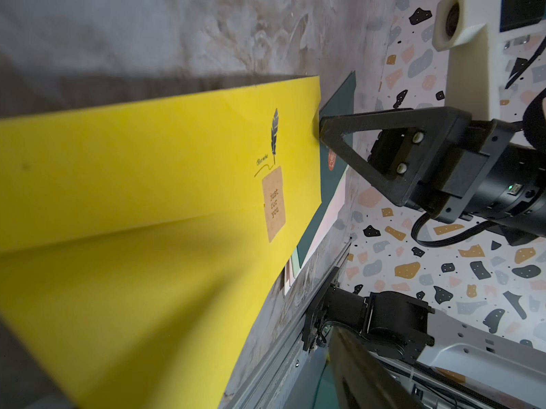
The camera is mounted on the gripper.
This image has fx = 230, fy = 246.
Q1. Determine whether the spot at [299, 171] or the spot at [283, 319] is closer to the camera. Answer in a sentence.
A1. The spot at [299, 171] is in front.

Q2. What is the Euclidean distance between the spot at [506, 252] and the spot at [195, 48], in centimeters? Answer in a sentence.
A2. I'd say 78.3 centimetres.

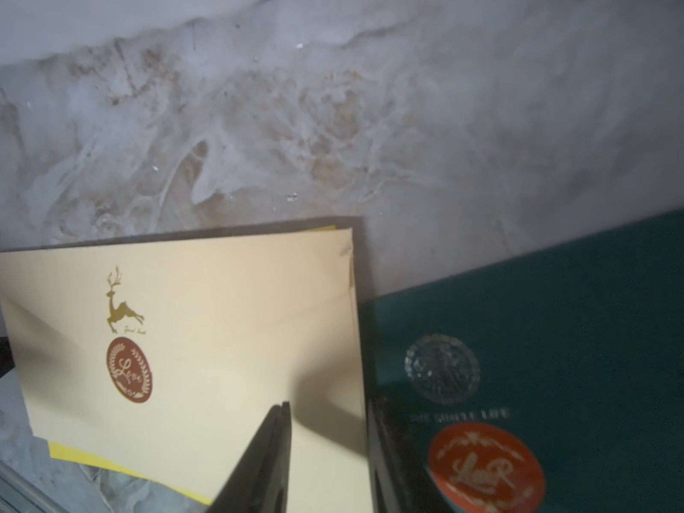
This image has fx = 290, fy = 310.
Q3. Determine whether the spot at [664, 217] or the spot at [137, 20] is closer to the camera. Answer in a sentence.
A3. The spot at [664, 217] is in front.

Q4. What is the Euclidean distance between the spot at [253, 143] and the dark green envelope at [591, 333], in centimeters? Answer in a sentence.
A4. I'd say 10.4 centimetres.

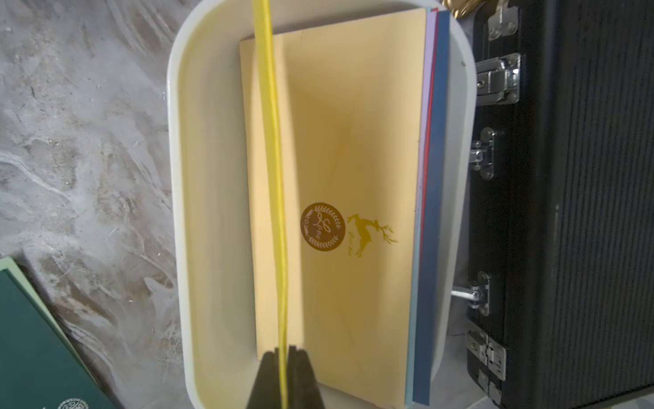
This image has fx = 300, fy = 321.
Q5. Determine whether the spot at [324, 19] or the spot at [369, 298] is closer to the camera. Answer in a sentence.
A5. The spot at [324, 19] is in front.

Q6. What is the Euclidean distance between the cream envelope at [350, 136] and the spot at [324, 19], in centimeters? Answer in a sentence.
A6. I'd say 5.9 centimetres.

